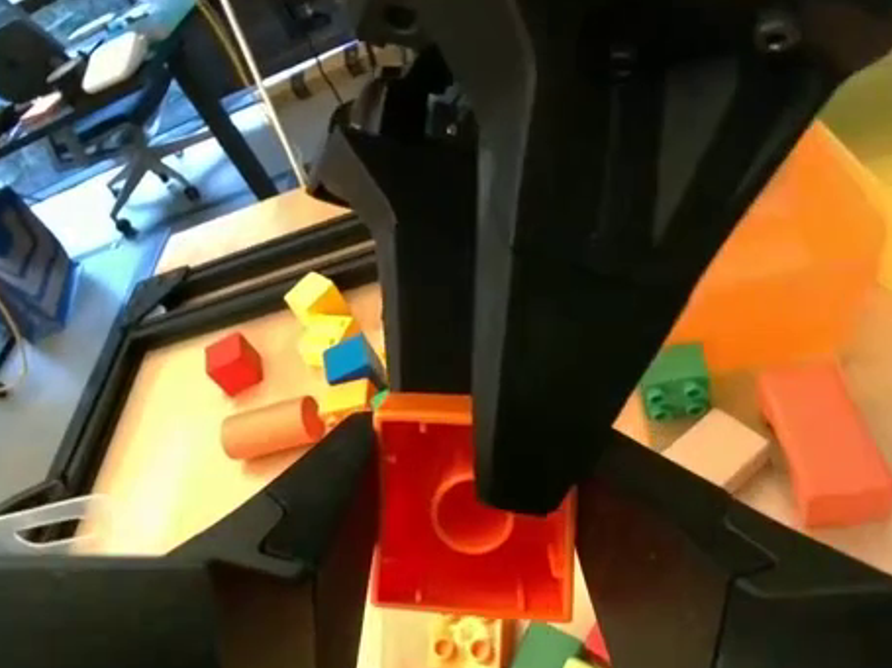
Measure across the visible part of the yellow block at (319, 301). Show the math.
Actual span ≈ 3.6 cm
Edges: (301, 320), (336, 286)
Span in pixels = √((336 - 301)² + (320 - 286)²) = 49 px
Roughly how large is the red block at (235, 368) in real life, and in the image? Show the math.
Actual span ≈ 4.0 cm
Edges: (220, 341), (246, 389)
Span in pixels = √((246 - 220)² + (389 - 341)²) = 55 px
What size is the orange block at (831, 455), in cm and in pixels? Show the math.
Actual span ≈ 6.7 cm
Edges: (798, 366), (857, 524)
Span in pixels = √((857 - 798)² + (524 - 366)²) = 169 px
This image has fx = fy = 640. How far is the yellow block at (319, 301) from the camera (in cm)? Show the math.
Distance = focal length · actual span / span in pixels = 640 · 3.6 / 49 = 47.0 cm
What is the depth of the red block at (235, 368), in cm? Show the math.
Distance = focal length · actual span / span in pixels = 640 · 4.0 / 55 = 46.5 cm
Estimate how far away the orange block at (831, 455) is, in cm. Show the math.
Distance = focal length · actual span / span in pixels = 640 · 6.7 / 169 = 25.4 cm
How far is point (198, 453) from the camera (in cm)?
44.6
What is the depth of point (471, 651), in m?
0.26
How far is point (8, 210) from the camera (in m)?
2.78
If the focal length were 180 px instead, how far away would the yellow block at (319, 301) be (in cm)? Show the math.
Distance = focal length · actual span / span in pixels = 180 · 3.6 / 49 = 13.2 cm
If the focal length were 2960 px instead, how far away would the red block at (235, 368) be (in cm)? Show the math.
Distance = focal length · actual span / span in pixels = 2960 · 4.0 / 55 = 215.3 cm
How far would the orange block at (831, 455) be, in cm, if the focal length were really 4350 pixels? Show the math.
Distance = focal length · actual span / span in pixels = 4350 · 6.7 / 169 = 172.5 cm
